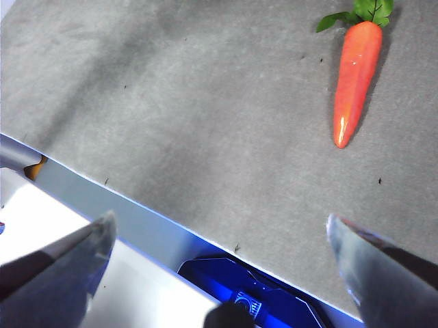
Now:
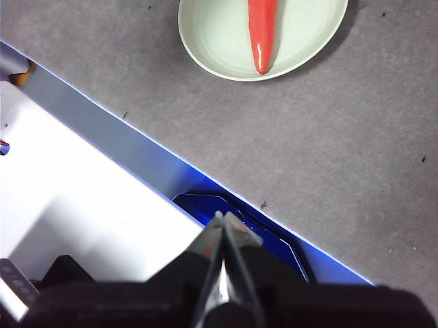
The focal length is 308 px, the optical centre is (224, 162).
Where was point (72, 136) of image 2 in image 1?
[60, 208]
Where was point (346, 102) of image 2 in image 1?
[300, 139]
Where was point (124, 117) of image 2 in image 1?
[106, 184]
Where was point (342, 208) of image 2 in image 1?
[311, 239]
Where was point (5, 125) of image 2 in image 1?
[2, 206]
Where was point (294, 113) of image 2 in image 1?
[255, 156]
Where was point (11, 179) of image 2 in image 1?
[5, 257]
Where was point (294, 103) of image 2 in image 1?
[254, 147]
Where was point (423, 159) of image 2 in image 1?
[379, 180]
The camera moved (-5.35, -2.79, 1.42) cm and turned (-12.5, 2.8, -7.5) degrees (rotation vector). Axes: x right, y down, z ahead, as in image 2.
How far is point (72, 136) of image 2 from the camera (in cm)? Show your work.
Same point in image 1: (60, 208)
Lens distortion: small
With the camera's turn undone = (60, 208) rotated by (12.5, -2.8, 7.5) degrees = (40, 118)
Shift in x = 40 - 72 = -32 px
Pixels from centre = 40 - 224 = -184 px
Depth = (focal length * move right - pixels from centre * move ahead) / shift = (308 * (-5.35) - (-184) * 1.42) / (-32) = (-1647.8 - (-261.28)) / (-32) = -1386.52 / (-32) = 43.3 cm
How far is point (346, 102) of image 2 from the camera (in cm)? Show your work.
Same point in image 1: (300, 139)
Lens distortion: small
With the camera's turn undone = (300, 139) rotated by (12.5, -2.8, 7.5) degrees = (294, 80)
Shift in x = 294 - 346 = -52 px
Pixels from centre = 294 - 224 = 70 px
Depth = (focal length * move right - pixels from centre * move ahead) / shift = (308 * (-5.35) - 70 * 1.42) / (-52) = (-1647.8 - 99.4) / (-52) = -1747.2 / (-52) = 33.6 cm
